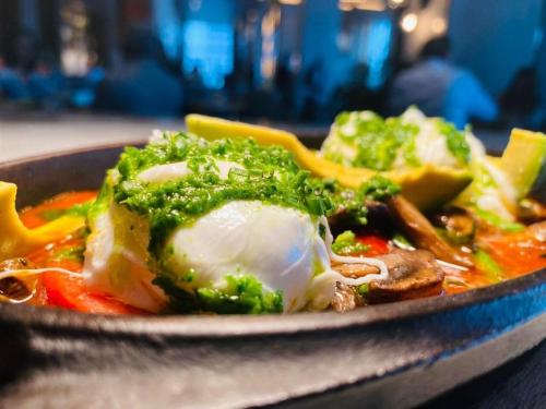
the sliced mushroom at (x=400, y=277) depth estimate: 22.0 cm
further back: the avocado slice at (x=411, y=182) or the chopped green herb topping at (x=208, y=180): The avocado slice
Euclidean distance the sliced mushroom at (x=400, y=277) to the chopped green herb topping at (x=208, y=180): 5.5 cm
